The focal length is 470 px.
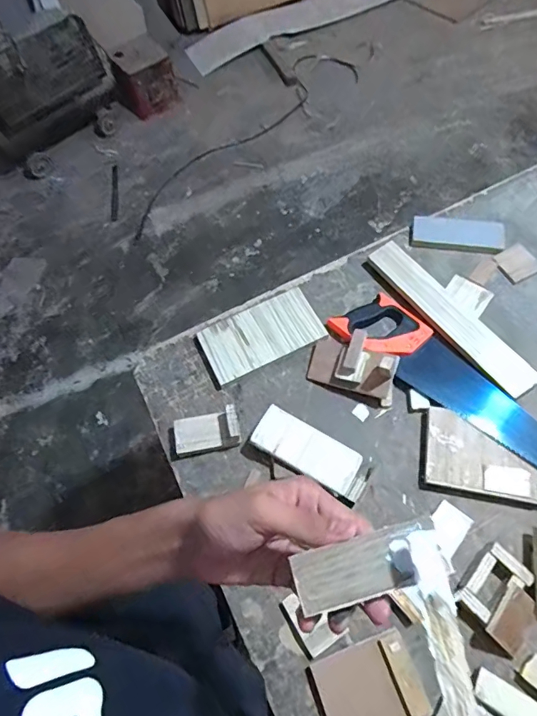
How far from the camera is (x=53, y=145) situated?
2.328 meters

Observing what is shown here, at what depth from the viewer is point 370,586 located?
0.921ft

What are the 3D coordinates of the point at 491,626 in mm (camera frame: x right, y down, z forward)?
(283, 342, 615)

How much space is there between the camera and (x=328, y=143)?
2280mm

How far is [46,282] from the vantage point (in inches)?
82.18

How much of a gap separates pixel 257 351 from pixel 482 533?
444mm

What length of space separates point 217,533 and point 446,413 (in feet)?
1.766

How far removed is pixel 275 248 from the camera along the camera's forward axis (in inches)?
80.12

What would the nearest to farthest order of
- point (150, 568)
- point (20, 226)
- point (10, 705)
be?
point (10, 705) → point (150, 568) → point (20, 226)

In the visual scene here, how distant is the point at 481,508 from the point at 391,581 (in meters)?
0.486

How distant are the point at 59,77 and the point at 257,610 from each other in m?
2.350

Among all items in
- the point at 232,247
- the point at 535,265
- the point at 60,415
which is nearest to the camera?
the point at 535,265

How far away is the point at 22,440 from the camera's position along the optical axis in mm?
1759

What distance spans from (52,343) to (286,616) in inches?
64.80

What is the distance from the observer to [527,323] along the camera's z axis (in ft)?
2.696

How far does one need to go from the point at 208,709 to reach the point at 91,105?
2590mm

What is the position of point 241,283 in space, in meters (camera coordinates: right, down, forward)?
(-0.117, -0.322, 1.994)

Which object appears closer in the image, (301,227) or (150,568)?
(150,568)

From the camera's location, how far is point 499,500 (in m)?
0.693

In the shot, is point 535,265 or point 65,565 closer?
point 65,565

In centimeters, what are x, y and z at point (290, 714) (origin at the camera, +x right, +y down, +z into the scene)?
(2.7, 45.2, 61.5)

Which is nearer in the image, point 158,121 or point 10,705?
point 10,705

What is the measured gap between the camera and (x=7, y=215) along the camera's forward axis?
2.333 meters
